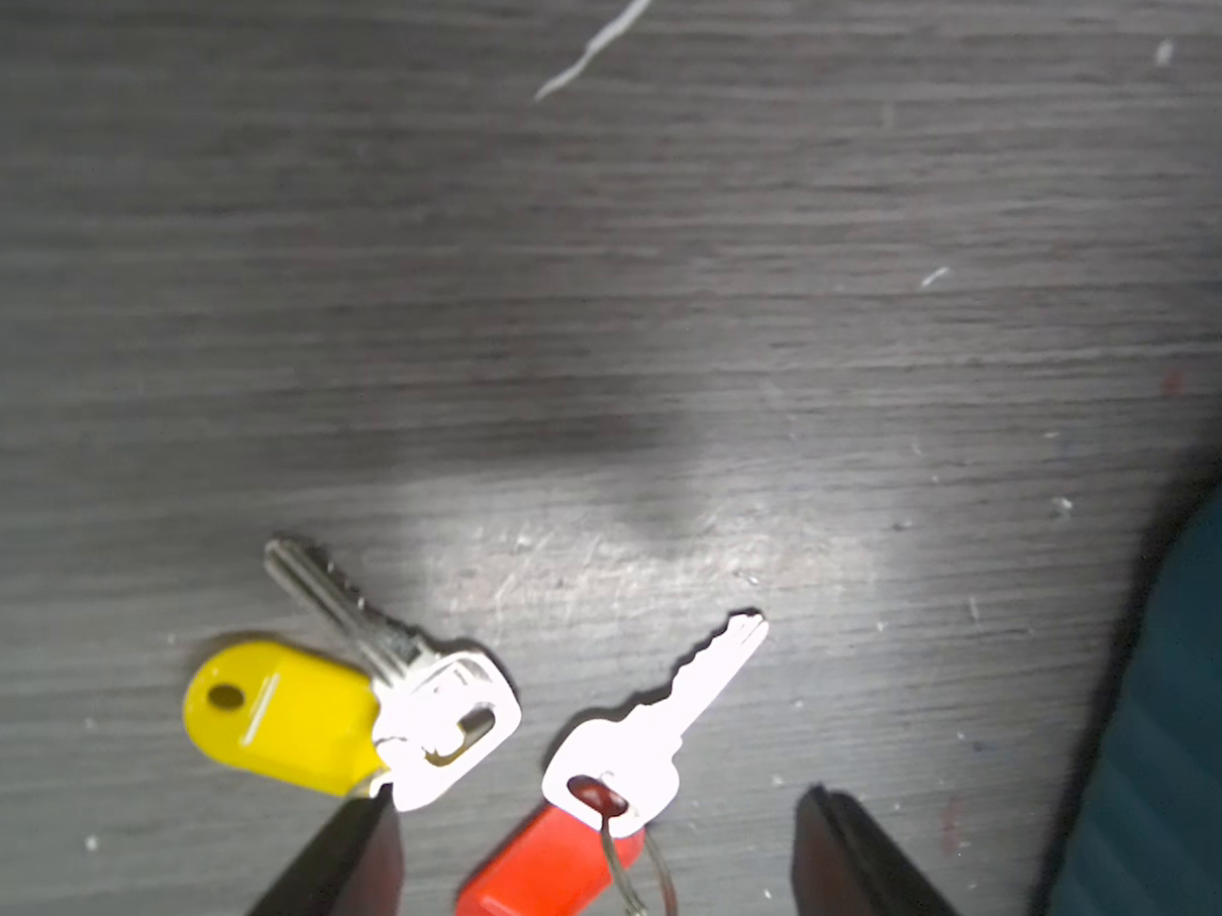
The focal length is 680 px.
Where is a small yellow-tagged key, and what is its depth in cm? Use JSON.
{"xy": [280, 710], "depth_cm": 11.7}
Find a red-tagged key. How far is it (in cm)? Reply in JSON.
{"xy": [542, 878], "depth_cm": 14.2}
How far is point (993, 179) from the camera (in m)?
0.103
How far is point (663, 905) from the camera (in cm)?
15.5
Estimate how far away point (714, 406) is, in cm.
11.1
